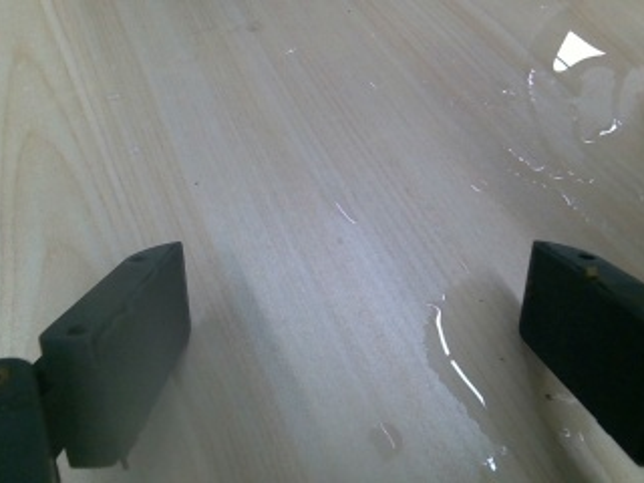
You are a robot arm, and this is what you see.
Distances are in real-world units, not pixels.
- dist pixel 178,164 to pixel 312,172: 40 millimetres
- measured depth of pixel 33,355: 100 millimetres
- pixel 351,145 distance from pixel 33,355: 98 millimetres
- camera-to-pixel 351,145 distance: 131 millimetres
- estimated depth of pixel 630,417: 65 millimetres
